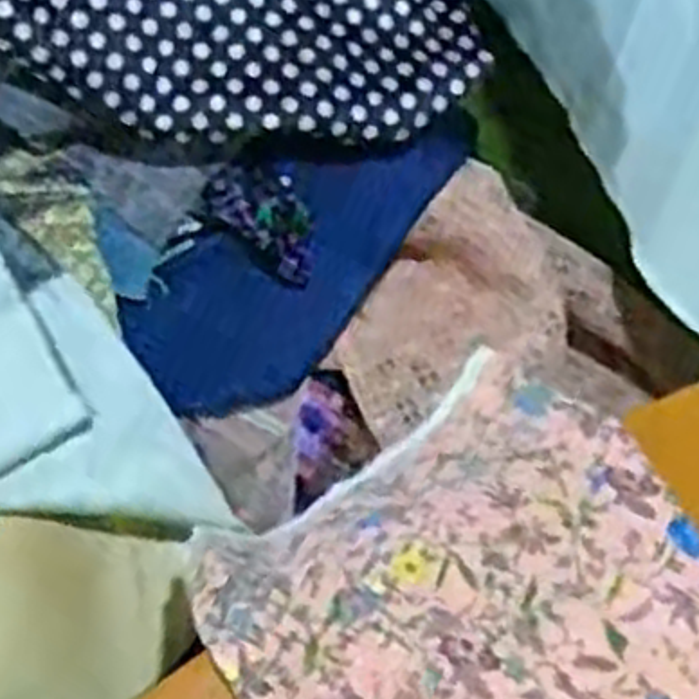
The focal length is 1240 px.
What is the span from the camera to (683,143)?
860mm

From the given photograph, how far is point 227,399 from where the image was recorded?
862 mm

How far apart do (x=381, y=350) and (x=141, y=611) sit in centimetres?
25.5

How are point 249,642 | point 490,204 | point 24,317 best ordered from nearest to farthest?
point 249,642, point 24,317, point 490,204

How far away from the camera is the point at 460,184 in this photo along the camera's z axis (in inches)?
36.16

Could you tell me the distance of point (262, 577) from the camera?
669mm

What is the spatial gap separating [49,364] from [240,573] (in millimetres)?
215

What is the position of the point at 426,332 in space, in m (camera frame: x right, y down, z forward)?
(0.056, -0.013, 0.926)

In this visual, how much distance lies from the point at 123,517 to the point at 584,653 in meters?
0.337

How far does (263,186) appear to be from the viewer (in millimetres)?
838

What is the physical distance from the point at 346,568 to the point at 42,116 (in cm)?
36.9

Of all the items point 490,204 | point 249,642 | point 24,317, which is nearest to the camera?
point 249,642

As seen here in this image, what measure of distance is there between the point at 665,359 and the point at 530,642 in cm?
43.1

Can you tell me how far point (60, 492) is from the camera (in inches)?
30.93

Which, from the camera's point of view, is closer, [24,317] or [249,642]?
[249,642]

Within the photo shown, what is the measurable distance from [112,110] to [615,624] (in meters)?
0.440

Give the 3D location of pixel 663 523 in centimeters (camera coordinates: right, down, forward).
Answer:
(16.8, 9.3, 67.8)

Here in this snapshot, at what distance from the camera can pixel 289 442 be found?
0.882 m

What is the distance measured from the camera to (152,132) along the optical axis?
81.1cm

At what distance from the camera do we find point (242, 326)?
33.64 inches

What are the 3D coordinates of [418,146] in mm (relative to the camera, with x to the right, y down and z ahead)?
(47, -140, 855)

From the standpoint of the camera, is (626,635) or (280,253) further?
(280,253)
